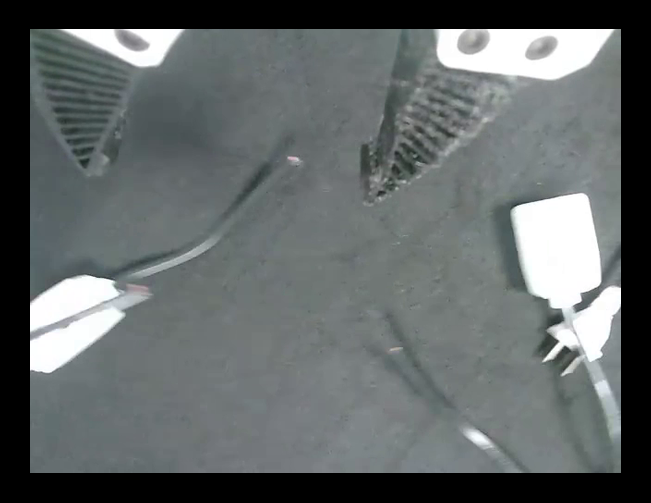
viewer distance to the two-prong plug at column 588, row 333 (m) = 0.224
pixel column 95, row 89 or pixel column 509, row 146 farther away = pixel column 509, row 146
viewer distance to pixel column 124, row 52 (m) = 0.071
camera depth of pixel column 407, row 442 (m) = 0.238
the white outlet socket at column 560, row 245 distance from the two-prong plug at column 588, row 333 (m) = 0.053
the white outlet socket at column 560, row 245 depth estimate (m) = 0.212
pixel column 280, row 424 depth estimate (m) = 0.236
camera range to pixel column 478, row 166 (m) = 0.228
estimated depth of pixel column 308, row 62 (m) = 0.225
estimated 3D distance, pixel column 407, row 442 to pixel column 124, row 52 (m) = 0.231
